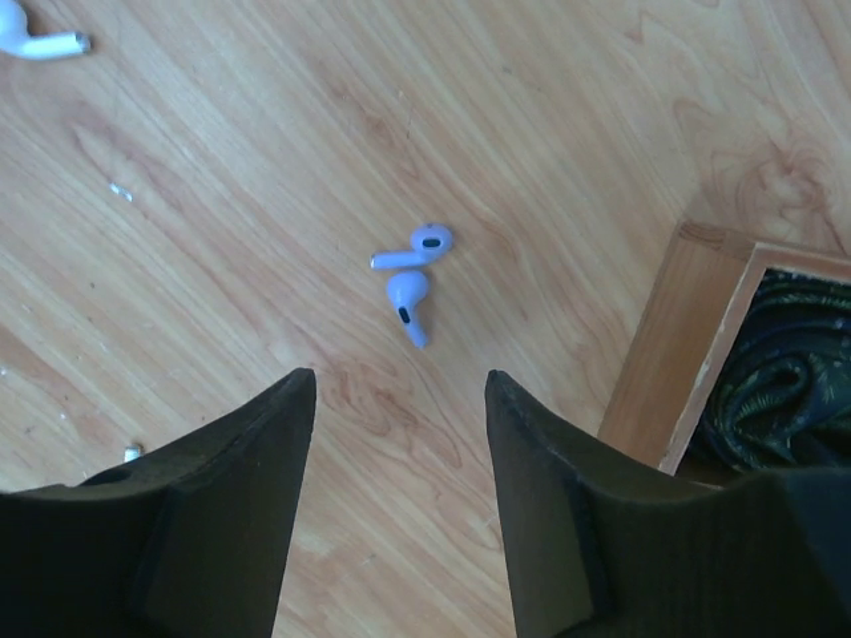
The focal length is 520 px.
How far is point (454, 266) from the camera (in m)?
0.206
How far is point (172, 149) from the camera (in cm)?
18.9
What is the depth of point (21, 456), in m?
0.232
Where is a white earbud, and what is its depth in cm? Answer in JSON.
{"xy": [432, 238], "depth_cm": 19.5}
